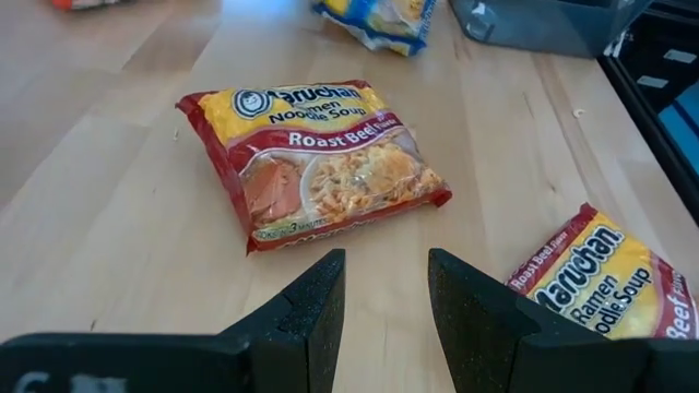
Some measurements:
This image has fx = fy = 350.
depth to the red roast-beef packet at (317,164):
19.7 centimeters
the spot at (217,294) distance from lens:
18.6 centimeters
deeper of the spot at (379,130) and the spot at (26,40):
the spot at (26,40)
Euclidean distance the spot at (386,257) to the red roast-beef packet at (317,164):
7.1 centimeters
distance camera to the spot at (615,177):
30.3 centimeters
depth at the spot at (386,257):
21.7 centimeters
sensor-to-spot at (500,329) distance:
6.3 centimeters
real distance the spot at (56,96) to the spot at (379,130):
22.8 centimeters
